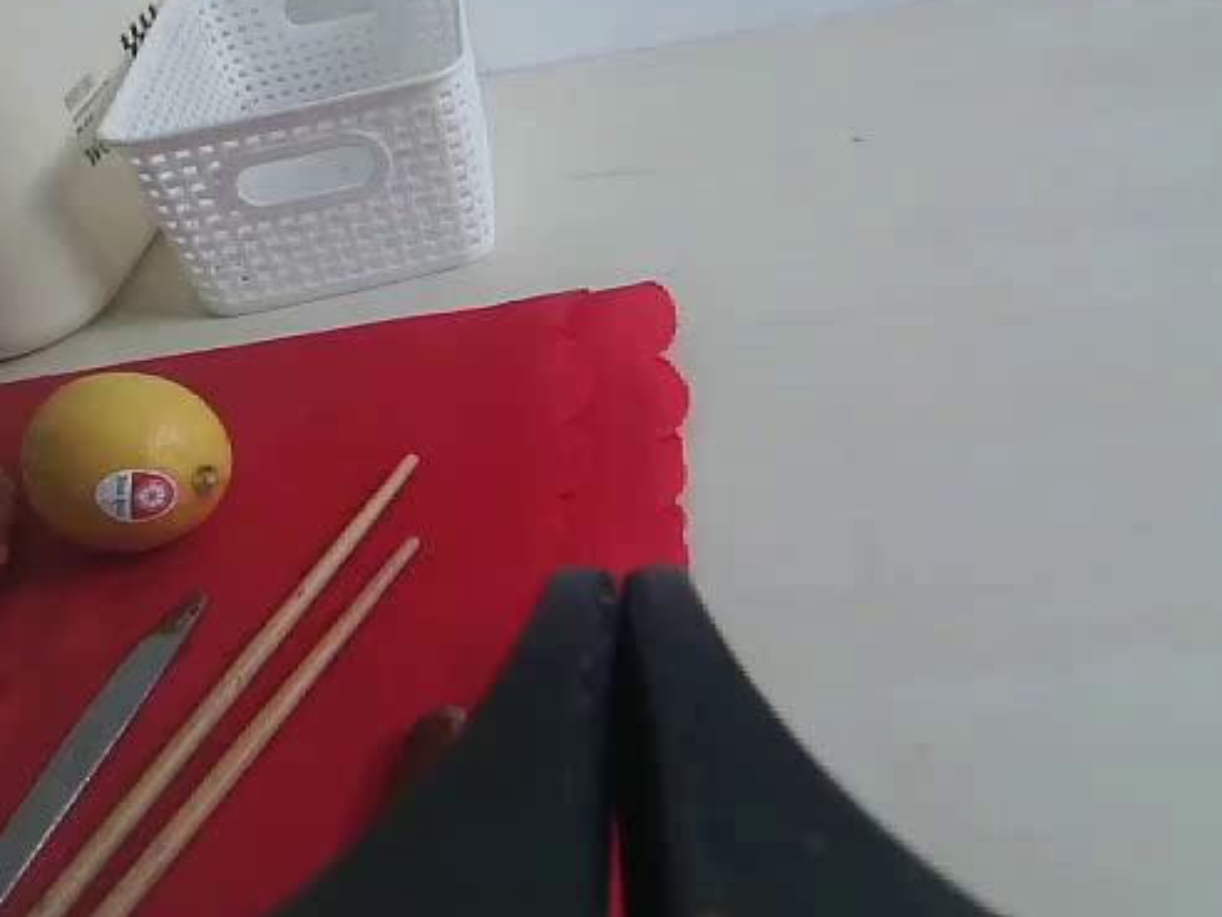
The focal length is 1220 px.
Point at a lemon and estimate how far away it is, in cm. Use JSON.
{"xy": [127, 463], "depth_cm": 37.4}
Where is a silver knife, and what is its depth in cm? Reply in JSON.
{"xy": [58, 779], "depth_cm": 33.3}
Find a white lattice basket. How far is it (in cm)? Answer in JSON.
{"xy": [321, 118], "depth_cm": 46.8}
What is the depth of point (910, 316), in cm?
44.2
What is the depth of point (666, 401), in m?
0.41
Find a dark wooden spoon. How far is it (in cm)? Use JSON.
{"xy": [423, 734], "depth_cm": 32.2}
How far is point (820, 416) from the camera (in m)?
0.41
